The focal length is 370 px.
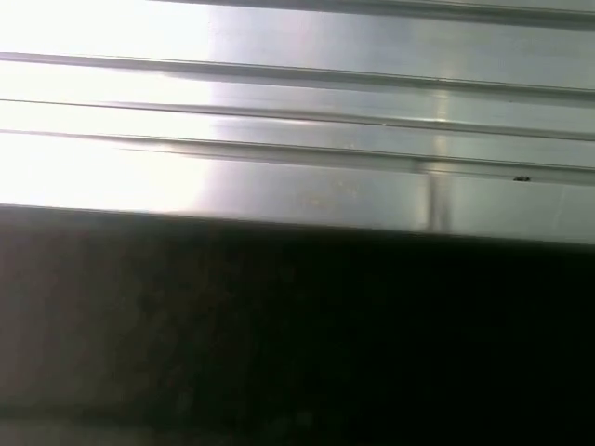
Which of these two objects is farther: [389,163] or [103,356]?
[389,163]

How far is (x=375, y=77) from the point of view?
187 mm

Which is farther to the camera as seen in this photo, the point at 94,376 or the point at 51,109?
the point at 51,109

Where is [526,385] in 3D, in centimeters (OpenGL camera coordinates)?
(8.2, -5.6, -12.9)

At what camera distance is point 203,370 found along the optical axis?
6.44 inches

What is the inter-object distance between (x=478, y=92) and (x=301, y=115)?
0.091 meters

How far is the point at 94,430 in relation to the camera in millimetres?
157

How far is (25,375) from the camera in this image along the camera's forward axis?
16.3 cm

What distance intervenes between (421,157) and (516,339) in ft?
0.317

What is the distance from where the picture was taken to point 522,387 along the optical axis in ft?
0.422

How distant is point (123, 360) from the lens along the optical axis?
163 mm

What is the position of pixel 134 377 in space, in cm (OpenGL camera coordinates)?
(-7.1, -6.7, -16.2)

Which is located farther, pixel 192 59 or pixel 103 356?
pixel 192 59

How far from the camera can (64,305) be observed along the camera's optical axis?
162mm

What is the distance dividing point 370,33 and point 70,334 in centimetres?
20.3

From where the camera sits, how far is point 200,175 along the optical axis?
0.190m

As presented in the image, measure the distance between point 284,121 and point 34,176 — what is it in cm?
13.3

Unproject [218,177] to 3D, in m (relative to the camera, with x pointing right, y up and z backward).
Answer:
(-0.039, 0.026, -0.190)

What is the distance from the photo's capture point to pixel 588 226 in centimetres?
17.6

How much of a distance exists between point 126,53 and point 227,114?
6.0 centimetres

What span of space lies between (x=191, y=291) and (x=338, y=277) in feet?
0.212
